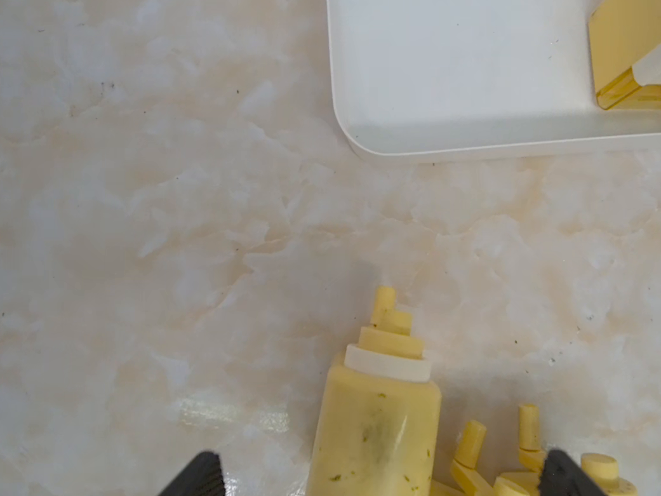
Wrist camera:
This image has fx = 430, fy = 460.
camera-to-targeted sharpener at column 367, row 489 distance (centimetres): 15
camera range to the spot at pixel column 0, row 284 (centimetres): 25
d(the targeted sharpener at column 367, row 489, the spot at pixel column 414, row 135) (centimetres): 18
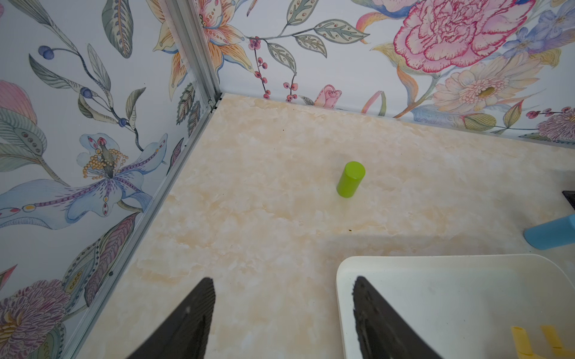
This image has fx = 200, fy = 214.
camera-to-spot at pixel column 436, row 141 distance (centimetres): 39
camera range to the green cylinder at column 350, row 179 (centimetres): 29
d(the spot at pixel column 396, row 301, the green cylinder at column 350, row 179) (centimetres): 16
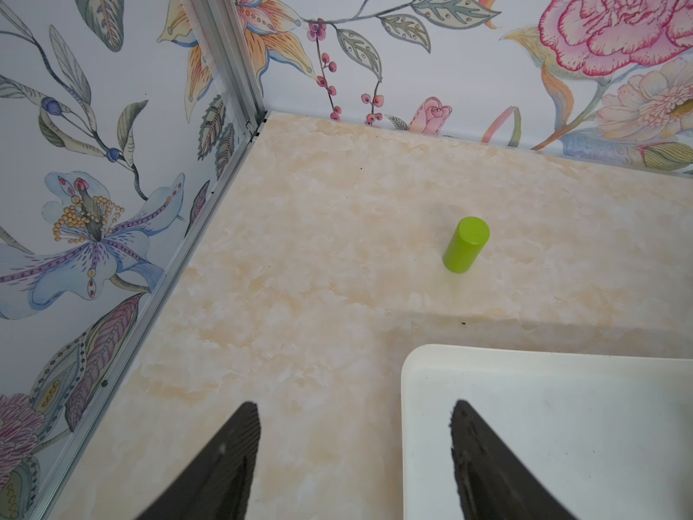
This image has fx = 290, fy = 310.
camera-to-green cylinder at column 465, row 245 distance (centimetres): 27
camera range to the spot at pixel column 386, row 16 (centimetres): 33
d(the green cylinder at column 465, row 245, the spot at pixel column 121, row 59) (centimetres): 36
